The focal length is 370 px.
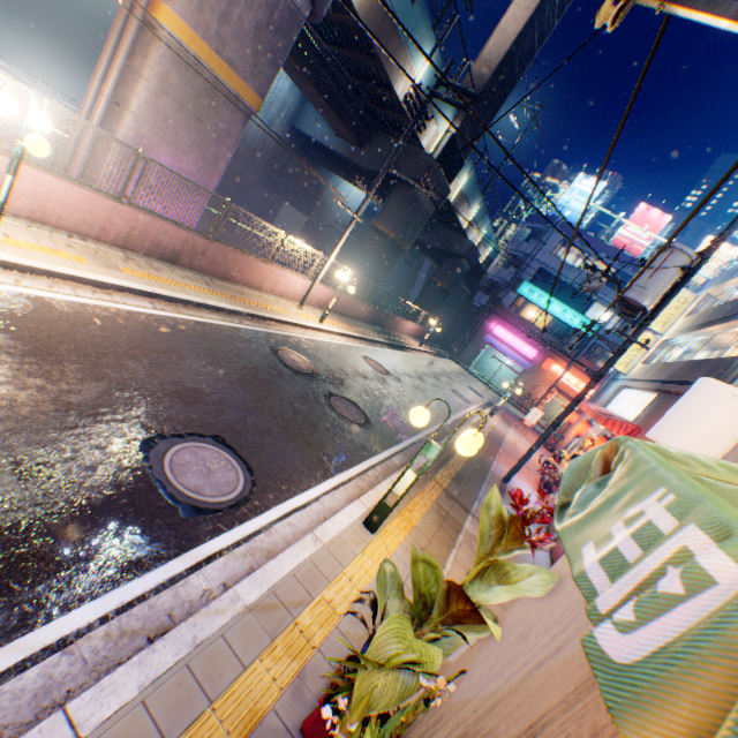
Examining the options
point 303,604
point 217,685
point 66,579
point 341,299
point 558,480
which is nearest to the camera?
point 217,685

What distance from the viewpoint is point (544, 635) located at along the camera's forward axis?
7.68 ft

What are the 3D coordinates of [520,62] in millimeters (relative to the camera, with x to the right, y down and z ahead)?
(8116, -16386, 19750)

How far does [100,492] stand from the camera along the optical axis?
3.75 m

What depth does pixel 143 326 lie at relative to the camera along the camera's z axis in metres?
6.96

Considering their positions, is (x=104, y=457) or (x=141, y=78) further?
(x=141, y=78)

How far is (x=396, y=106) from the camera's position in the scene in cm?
1731

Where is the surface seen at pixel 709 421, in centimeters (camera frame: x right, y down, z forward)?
(162, 25, 175)

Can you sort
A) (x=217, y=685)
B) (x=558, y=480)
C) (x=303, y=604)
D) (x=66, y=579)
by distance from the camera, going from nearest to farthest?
(x=217, y=685) < (x=66, y=579) < (x=303, y=604) < (x=558, y=480)

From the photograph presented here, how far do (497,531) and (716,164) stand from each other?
97.3 meters

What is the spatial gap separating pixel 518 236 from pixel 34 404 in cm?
4031

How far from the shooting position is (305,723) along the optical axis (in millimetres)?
2844

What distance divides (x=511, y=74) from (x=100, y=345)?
2397 centimetres

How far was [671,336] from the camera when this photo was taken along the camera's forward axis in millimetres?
18172

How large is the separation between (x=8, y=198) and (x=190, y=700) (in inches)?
281

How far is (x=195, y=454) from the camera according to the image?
16.3 ft

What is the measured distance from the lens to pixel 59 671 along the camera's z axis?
2.50 m

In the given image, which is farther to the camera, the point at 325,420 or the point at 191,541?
the point at 325,420

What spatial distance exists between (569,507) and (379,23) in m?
17.2

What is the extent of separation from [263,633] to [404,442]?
22.6ft

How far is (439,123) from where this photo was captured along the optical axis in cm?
1897

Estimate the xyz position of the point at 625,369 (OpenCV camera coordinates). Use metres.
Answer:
(14.48, 0.03, 20.83)
